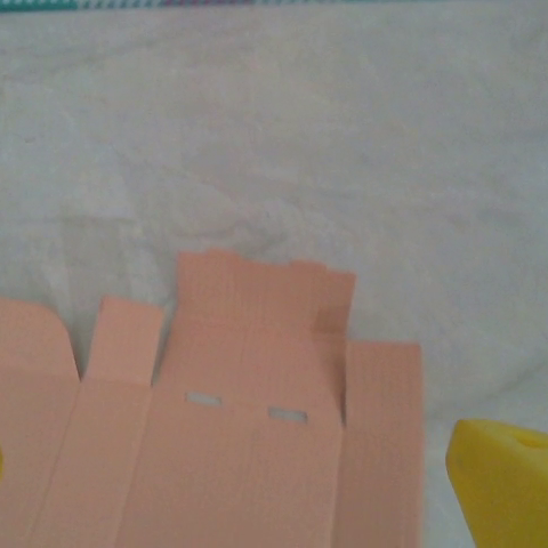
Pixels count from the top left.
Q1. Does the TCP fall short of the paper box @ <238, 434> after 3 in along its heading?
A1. yes

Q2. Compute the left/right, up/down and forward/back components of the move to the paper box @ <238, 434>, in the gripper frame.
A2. 0.4 in to the right, then 4.1 in down, then 4.1 in forward

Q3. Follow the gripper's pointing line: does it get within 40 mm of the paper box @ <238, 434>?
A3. no

